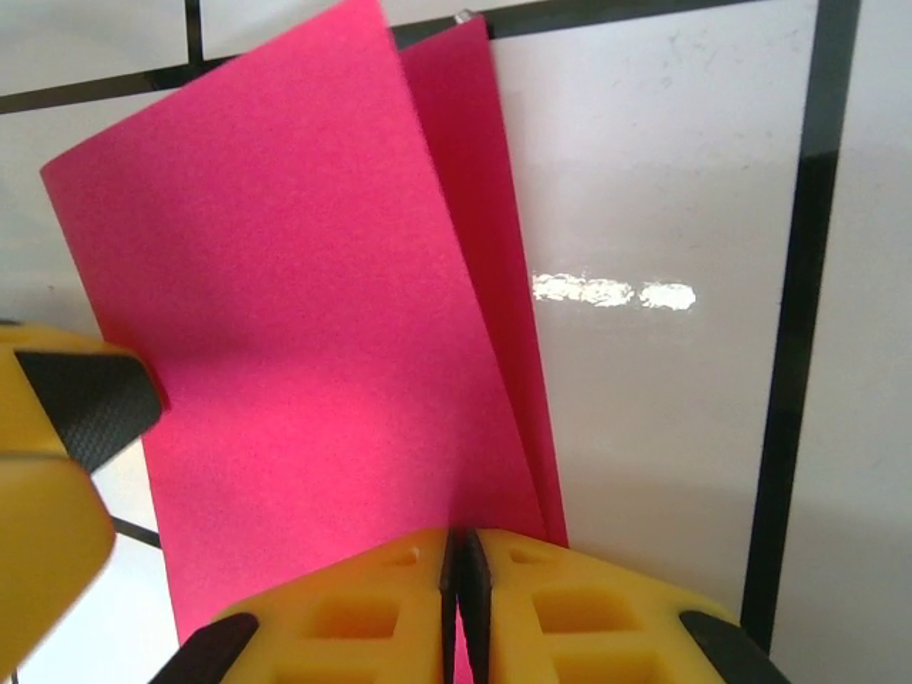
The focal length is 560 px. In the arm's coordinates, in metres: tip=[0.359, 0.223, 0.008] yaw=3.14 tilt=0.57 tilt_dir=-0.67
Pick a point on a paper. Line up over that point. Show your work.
Paper: at (285, 299)
Where the gripper would land: (468, 555)
Gap right in the image: about -0.031 m
Gap up in the image: about 0.043 m
Image right, in the arm's axes = (cos(yaw), sin(yaw)) = (cos(3.14), sin(3.14)) = (-1.000, 0.002)
Image up, in the arm's axes = (-sin(yaw), cos(yaw)) = (-0.002, -1.000)
Move = gap right * image right + gap up * image up = -0.031 * (-1.000, 0.002) + 0.043 * (-0.002, -1.000) = (0.031, -0.043) m
New position = tip + move = (0.359, 0.223) + (0.031, -0.043) = (0.390, 0.180) m
Distance to move = sqrt(0.031^2 + (-0.043)^2) = 0.053 m
Lined up before the move (within 0.02 m)? 0.053 >= 0.02, so no
